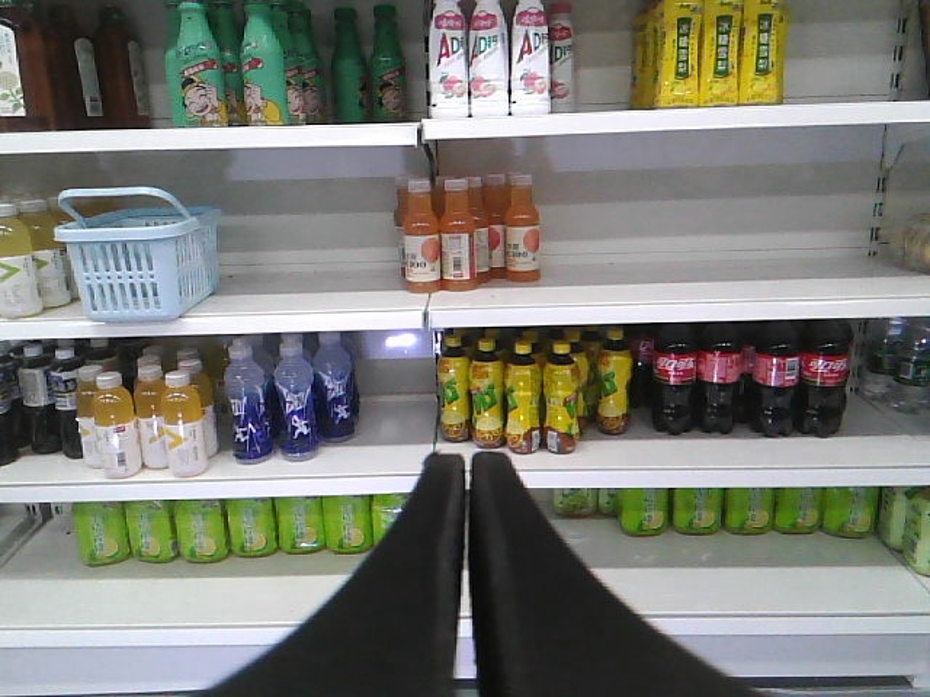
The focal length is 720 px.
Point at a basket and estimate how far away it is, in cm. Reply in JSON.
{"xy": [138, 262], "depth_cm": 111.0}
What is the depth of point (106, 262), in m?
1.109
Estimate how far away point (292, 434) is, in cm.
130.3
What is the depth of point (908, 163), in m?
1.188
